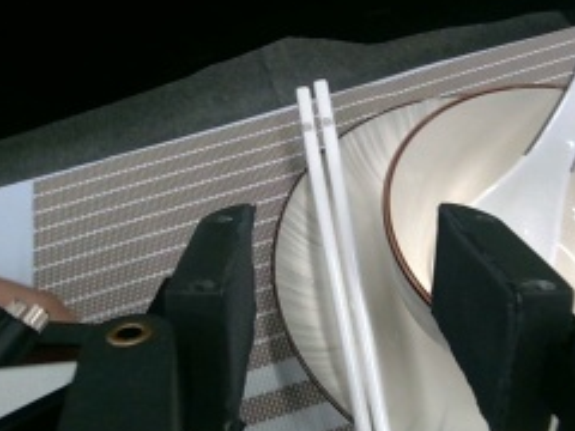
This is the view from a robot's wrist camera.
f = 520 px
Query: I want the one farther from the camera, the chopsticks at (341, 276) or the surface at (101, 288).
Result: the surface at (101, 288)
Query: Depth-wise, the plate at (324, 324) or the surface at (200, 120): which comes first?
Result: the plate at (324, 324)
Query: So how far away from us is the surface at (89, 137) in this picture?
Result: 50.1 inches
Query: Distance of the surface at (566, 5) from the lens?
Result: 52.0 inches
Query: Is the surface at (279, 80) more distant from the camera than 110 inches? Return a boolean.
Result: false
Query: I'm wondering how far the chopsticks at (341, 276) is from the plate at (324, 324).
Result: 0.9 inches
